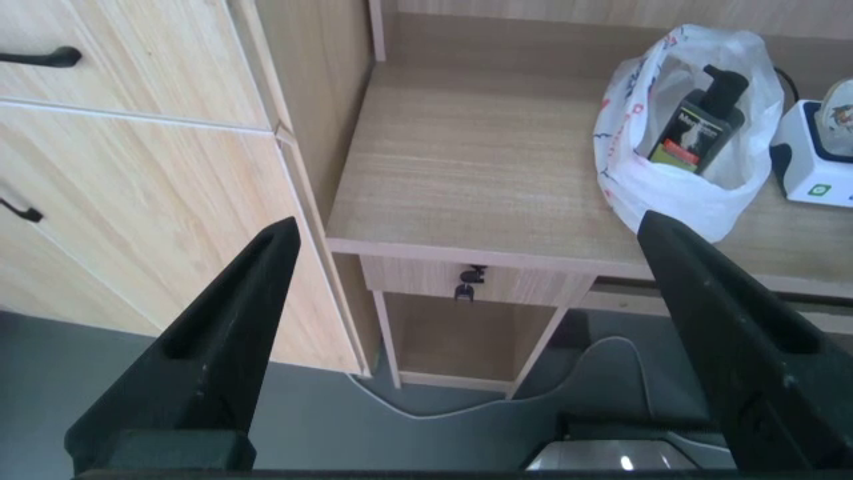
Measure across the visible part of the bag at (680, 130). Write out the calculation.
Actual size ≈ 18.7 cm
Edge pixels: (597, 120), (770, 142)
Size in pixels = √((770 - 597)² + (142 - 120)²) = 174 px
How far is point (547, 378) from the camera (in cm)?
106.2
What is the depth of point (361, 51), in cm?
58.8
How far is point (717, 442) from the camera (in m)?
1.01
